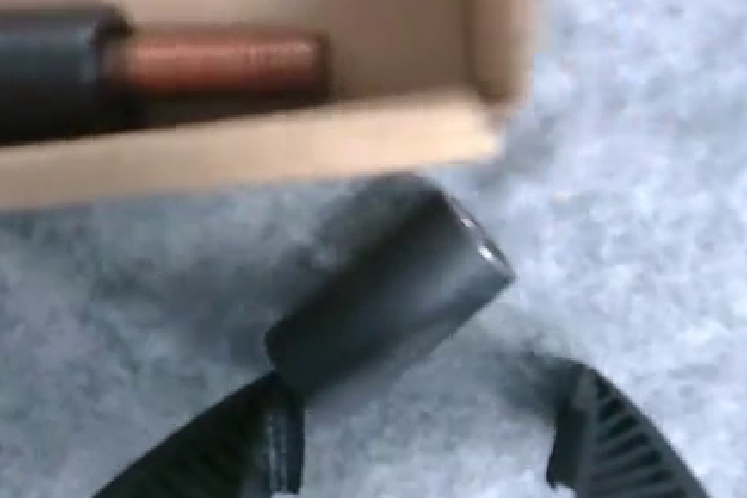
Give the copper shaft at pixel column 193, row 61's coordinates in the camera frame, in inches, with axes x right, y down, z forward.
[-0.9, -1.0, 4.1]
